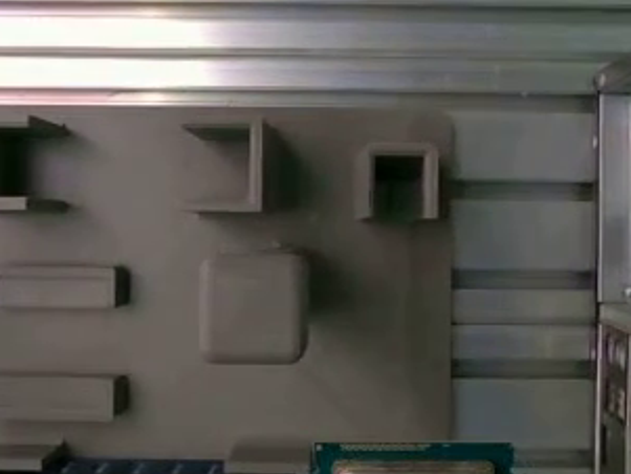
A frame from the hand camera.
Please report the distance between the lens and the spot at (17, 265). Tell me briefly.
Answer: From the viewpoint of this photo, the spot at (17, 265) is 375 mm away.
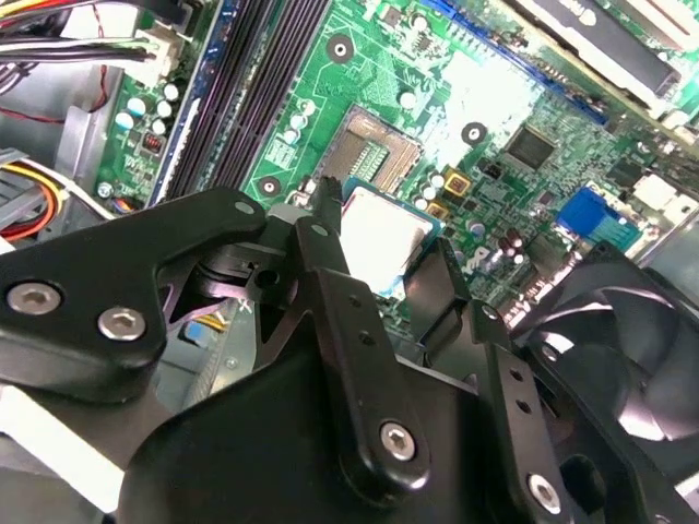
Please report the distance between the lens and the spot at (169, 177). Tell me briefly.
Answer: From the viewpoint of this photo, the spot at (169, 177) is 200 mm away.
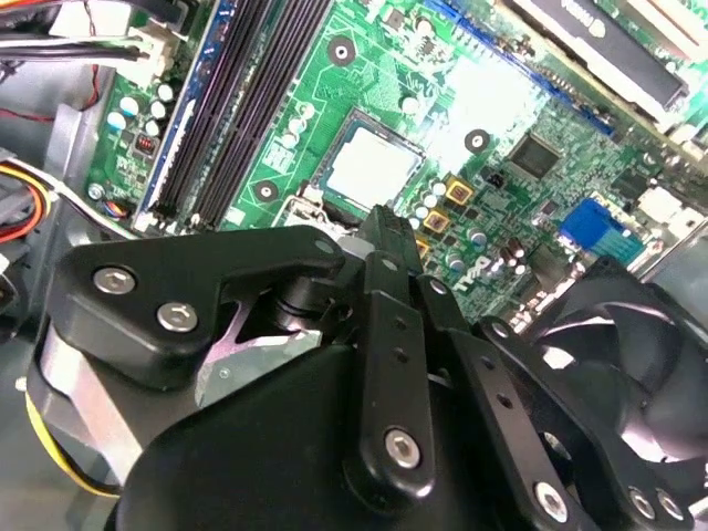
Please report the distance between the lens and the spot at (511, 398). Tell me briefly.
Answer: From the viewpoint of this photo, the spot at (511, 398) is 87 mm away.
